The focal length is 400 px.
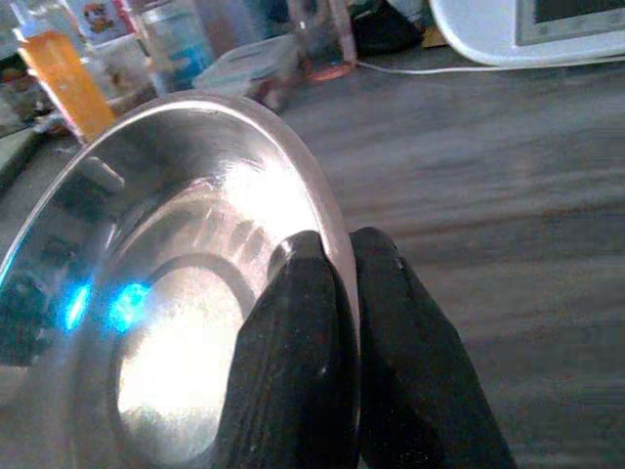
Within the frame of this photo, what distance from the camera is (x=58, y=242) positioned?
0.157m

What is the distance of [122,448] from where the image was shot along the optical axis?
0.136m

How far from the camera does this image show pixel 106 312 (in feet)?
0.527

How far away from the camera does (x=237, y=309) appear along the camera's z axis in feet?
0.424

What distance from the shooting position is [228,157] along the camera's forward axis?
13.5 cm

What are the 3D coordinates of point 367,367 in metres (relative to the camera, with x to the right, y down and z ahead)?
(0.009, 0.023, 0.064)

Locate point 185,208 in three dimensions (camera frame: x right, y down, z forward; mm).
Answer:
(-50, -8, 156)

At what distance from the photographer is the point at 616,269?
17.1 centimetres

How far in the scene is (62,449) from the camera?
0.462ft

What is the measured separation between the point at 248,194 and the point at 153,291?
5.7 cm

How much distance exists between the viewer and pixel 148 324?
0.493ft

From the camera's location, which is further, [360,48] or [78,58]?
[360,48]

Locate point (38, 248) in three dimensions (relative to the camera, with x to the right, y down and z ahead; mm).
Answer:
(-107, 8, 155)

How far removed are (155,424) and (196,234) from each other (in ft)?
0.218

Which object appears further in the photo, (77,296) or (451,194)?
(451,194)

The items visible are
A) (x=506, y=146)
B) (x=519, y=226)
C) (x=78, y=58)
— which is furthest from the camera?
(x=78, y=58)

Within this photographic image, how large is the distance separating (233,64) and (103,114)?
0.522ft

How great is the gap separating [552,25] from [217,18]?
1.345 feet

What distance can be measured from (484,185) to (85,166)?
21.3 cm

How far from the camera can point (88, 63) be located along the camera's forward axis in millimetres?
502

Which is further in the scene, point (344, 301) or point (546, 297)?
point (546, 297)

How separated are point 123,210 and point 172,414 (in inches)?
3.24

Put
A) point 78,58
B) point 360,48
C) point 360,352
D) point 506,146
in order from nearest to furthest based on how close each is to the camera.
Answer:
point 360,352, point 506,146, point 78,58, point 360,48
